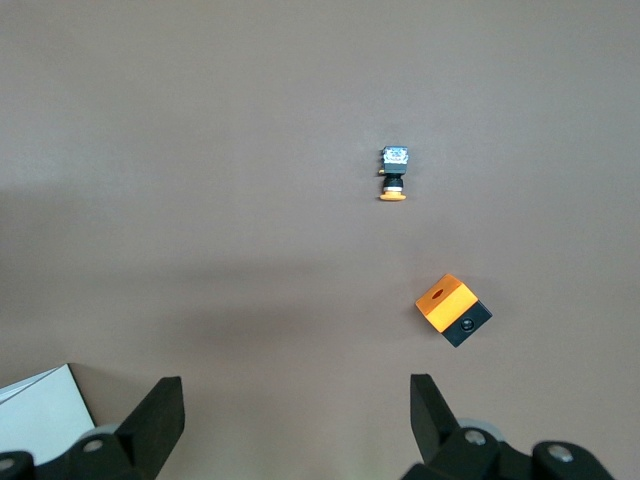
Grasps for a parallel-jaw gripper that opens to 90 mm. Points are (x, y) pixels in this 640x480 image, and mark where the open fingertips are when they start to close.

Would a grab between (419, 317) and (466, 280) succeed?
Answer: Yes

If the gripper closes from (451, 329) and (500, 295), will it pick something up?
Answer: No

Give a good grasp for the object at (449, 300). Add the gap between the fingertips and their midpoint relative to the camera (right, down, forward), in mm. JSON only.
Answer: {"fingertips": [[430, 330], [475, 289]], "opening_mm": 90, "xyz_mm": [193, 101, 571]}

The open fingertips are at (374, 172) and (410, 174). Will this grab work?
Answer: Yes

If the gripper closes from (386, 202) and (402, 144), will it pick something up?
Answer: Yes

